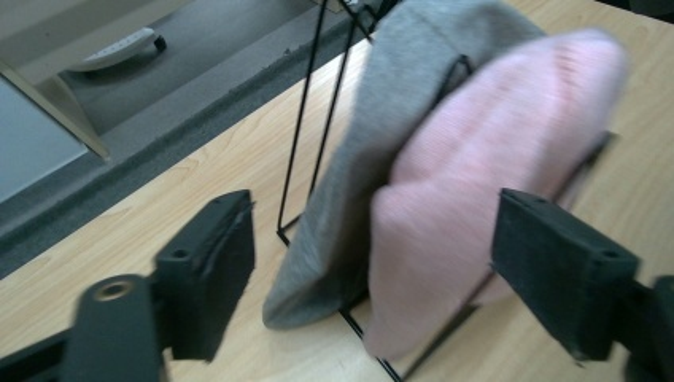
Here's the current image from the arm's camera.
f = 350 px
The spot at x=496, y=312 sits 0.254 m from the camera.
The estimated depth of the spot at x=477, y=358 from the camera is 0.240 m.
The spot at x=477, y=358 and the spot at x=472, y=365 are 0.006 m apart.
The estimated depth of the spot at x=94, y=62 from the camera is 1.448 m.
From where the picture was taken, the spot at x=248, y=320 is about 0.277 m away.
